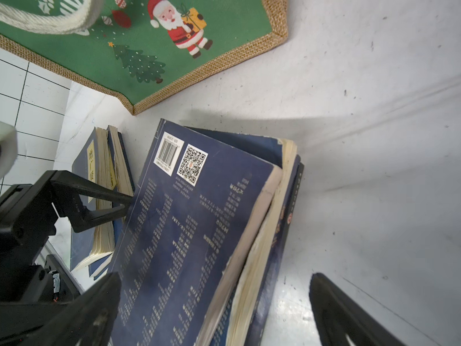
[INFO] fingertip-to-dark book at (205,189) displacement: 0.7 cm left, 1.8 cm up, 5.4 cm forward.
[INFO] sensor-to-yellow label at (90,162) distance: 31.0 cm.
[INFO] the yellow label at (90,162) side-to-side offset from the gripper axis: 20.1 cm left.
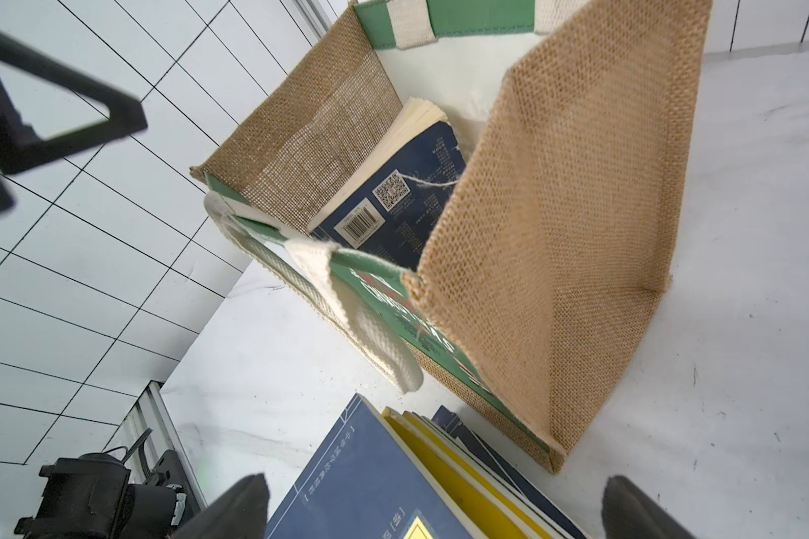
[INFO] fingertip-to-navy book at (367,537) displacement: 3.5 cm left, 9.3 cm down, 4.3 cm forward.
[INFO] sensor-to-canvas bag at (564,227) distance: 17.8 cm.
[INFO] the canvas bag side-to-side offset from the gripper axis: 6.7 cm right.
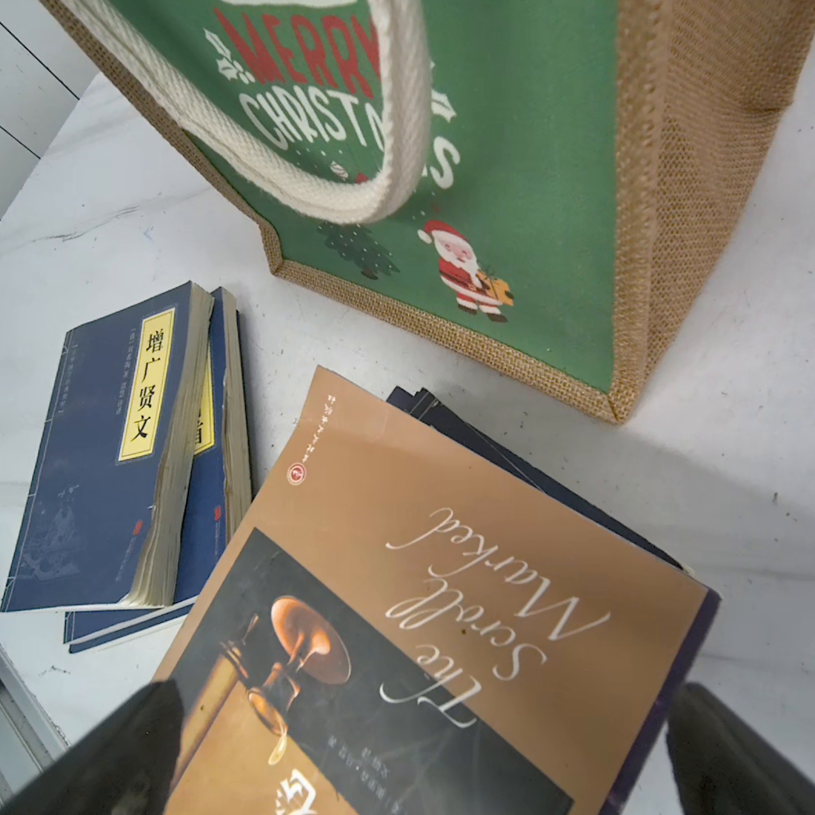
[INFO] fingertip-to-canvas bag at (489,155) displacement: 2.0 cm right, 8.9 cm up, 11.4 cm forward.
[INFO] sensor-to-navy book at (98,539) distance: 28.0 cm.
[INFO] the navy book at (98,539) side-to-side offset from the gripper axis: 18.4 cm left.
